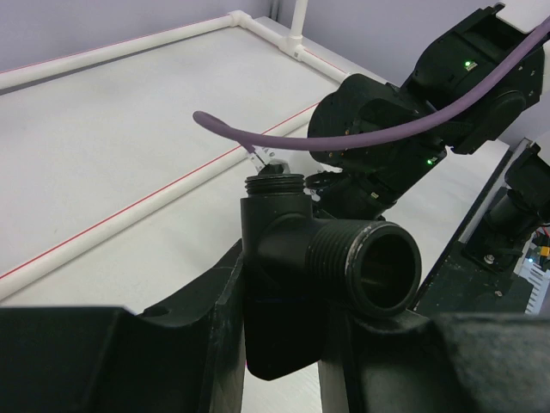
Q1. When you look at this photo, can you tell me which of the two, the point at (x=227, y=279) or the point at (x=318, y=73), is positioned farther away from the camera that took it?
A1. point at (x=318, y=73)

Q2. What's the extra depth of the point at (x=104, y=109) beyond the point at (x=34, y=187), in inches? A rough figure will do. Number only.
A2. 5

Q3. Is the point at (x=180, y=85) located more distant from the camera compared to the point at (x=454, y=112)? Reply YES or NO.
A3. YES

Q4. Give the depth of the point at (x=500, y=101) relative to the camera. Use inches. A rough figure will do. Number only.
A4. 9

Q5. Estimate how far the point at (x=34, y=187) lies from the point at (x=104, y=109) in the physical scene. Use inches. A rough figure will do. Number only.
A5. 8

